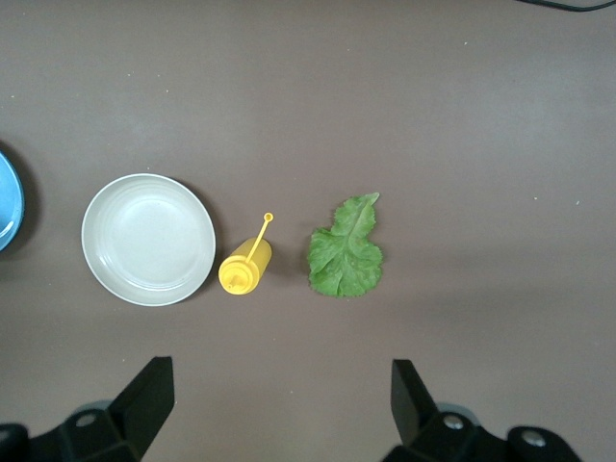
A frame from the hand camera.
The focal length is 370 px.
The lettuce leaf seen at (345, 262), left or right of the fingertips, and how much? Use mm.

66 mm to the right, roughly.

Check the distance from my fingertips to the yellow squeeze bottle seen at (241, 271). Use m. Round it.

About 0.26 m.

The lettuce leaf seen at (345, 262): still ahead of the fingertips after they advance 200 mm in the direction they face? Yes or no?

Yes

